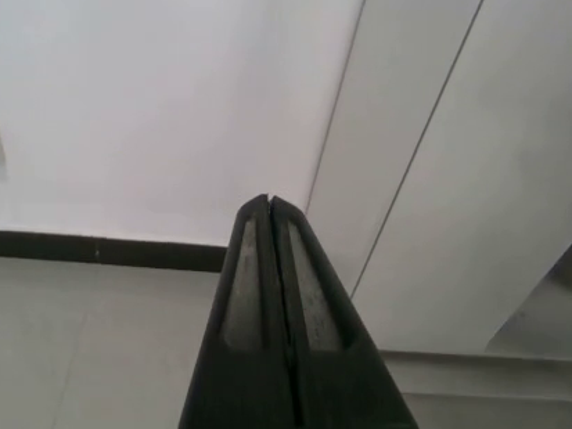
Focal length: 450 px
Seen from the camera, point x=47, y=418 lies at a depth of 65.8 cm.
Seen from the camera, the grey tiled floor at x=40, y=350 lies at a depth of 72.6 cm.
Point x=557, y=180 is at a depth of 54.9 cm.
The depth gap between point x=430, y=237 and the farther point x=6, y=332 is 15.2 cm.
Of point x=33, y=335 and point x=406, y=263, the one sitting further away is point x=33, y=335.
Measured from the camera, point x=342, y=198 is 64.4 cm away.
Straight-line distance, point x=6, y=332 to the grey tiled floor at x=40, y=350: 7.3 cm.
